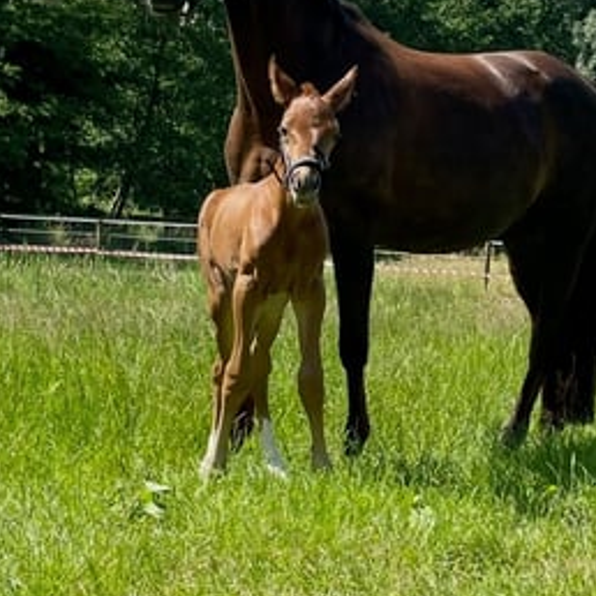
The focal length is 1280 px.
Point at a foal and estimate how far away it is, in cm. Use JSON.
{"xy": [273, 271], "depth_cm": 441.9}
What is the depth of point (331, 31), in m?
4.796
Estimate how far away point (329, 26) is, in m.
4.790
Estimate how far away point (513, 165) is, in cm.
526.0
